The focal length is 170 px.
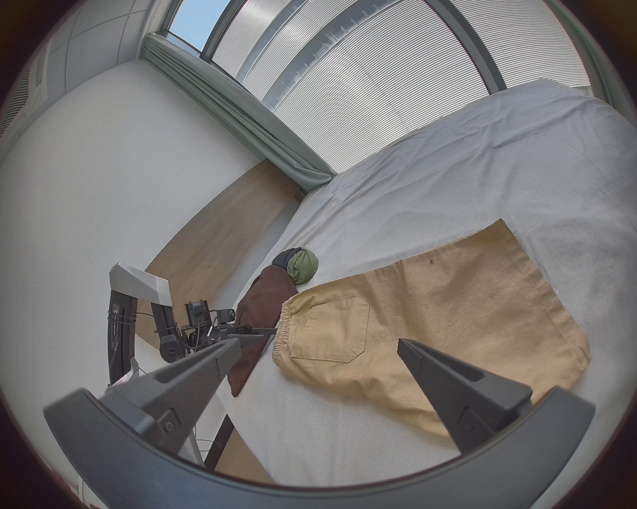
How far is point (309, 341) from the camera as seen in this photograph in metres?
0.284

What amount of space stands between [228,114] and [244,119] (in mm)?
162

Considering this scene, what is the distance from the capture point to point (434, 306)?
20.6 centimetres

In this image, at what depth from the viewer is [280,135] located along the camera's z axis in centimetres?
109.8

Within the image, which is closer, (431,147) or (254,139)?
(431,147)

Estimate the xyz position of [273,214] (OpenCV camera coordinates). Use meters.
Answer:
(-0.320, -0.295, 1.223)

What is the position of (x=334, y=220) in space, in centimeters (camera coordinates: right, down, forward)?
(6.6, -13.4, 66.5)

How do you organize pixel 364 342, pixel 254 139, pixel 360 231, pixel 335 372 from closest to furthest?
1. pixel 335 372
2. pixel 364 342
3. pixel 360 231
4. pixel 254 139

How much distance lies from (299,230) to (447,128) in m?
0.858

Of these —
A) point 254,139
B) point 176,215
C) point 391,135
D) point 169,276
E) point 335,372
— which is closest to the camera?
point 335,372

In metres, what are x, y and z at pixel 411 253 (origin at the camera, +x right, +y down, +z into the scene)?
(0.180, -0.003, 0.303)

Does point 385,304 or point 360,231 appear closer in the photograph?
point 385,304

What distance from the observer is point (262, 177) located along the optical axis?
48.67 inches

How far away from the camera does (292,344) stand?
299 millimetres

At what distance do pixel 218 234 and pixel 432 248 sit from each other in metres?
1.039

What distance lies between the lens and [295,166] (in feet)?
4.013

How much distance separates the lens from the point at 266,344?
428 mm

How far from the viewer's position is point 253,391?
33.9 cm

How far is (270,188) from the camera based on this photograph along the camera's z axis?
126.1cm

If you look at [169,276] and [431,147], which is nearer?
[431,147]

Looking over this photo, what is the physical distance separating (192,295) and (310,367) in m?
0.825

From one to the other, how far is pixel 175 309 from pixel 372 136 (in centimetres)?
155.8

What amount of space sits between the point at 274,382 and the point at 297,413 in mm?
106
